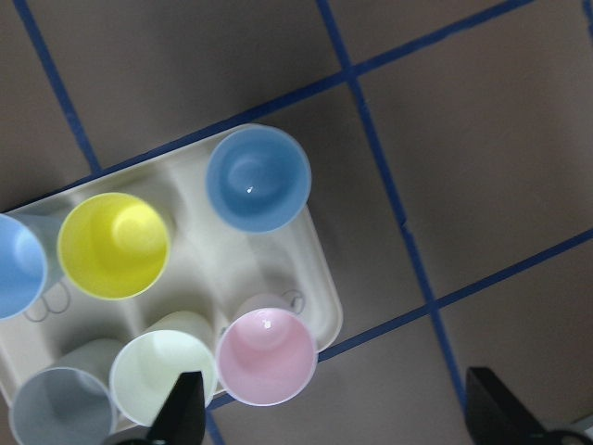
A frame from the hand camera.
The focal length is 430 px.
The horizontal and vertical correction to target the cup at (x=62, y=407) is 208 mm left and 113 mm down.
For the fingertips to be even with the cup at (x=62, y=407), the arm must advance 181 mm.
